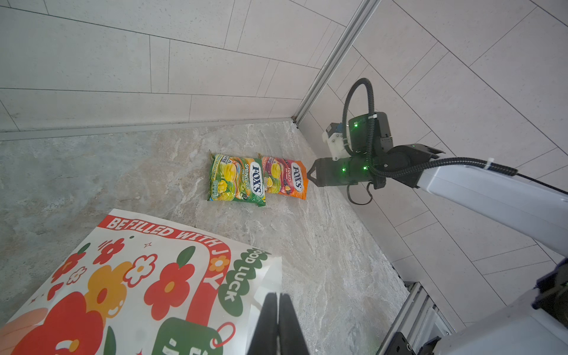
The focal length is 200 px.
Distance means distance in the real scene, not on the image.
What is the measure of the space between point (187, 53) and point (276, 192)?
0.382 meters

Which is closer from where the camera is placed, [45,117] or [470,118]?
[45,117]

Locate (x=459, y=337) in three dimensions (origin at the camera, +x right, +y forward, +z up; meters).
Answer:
(0.340, 0.362, -0.254)

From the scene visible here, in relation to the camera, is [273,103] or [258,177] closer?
[258,177]

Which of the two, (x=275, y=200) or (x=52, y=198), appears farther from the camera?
(x=275, y=200)

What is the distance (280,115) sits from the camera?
2.681ft

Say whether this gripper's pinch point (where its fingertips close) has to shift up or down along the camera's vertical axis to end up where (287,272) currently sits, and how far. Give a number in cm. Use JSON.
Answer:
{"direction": "down", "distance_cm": 13.7}

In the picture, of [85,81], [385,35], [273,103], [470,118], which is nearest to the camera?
[85,81]

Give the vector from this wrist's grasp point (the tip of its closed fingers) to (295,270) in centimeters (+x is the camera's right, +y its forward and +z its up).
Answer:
(5.2, 39.6, -13.8)

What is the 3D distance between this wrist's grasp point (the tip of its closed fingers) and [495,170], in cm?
37.9

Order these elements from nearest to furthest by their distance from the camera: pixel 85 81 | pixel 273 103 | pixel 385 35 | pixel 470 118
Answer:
pixel 85 81 → pixel 470 118 → pixel 385 35 → pixel 273 103

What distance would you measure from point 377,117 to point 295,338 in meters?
0.426

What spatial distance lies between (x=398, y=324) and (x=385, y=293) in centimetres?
7.4

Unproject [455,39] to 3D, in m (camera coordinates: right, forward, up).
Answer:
(0.442, 0.485, 0.341)

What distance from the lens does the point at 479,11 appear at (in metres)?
0.450

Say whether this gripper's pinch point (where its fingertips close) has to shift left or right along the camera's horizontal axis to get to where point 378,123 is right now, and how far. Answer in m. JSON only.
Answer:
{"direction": "right", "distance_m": 0.207}

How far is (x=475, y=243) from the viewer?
54.5 centimetres

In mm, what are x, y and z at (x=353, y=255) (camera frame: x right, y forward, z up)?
(240, 602, -189)

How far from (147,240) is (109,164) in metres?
0.349

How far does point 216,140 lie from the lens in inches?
23.08

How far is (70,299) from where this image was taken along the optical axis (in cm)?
16.1

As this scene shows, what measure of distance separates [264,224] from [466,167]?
40.0cm

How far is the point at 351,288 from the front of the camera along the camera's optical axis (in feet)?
1.757

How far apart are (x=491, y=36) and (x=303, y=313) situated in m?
0.718

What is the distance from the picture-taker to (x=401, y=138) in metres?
0.612

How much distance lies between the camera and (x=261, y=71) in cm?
58.8

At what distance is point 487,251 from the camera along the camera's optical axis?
53.0 cm
